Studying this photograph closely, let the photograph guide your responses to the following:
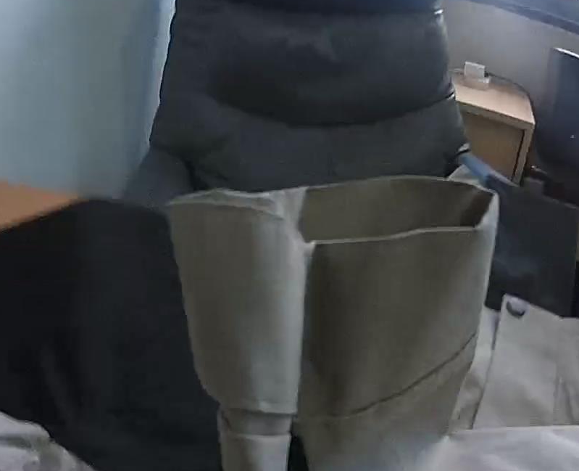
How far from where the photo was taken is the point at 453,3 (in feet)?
4.344

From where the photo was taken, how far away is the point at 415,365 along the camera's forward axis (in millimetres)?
110

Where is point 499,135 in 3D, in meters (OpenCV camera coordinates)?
(0.537, -0.280, 1.049)

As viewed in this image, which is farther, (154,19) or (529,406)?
(154,19)

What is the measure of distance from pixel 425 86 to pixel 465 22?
2.268 feet

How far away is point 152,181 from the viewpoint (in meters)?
0.825

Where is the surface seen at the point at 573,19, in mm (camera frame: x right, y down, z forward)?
(930, -771, 1137)

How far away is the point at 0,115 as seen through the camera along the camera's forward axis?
27.22 inches

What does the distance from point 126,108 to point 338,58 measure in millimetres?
502

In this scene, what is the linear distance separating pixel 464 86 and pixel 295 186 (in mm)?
737

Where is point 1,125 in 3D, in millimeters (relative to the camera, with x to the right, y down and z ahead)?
(-527, -237, 701)

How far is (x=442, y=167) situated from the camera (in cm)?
91.5

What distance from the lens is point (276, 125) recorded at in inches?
34.88

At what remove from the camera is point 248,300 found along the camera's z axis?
0.075 meters

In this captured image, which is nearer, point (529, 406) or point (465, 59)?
point (529, 406)

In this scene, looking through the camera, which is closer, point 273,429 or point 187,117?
point 273,429

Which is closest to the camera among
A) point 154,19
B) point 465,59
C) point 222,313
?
point 222,313

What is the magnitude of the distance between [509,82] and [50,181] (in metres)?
1.392

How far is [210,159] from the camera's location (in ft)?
2.881

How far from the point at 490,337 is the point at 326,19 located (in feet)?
2.414

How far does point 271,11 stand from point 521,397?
2.669 feet

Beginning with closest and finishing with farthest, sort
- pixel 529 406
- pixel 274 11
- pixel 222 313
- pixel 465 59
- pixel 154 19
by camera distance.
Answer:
pixel 222 313 → pixel 529 406 → pixel 274 11 → pixel 154 19 → pixel 465 59

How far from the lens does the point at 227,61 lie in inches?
33.00
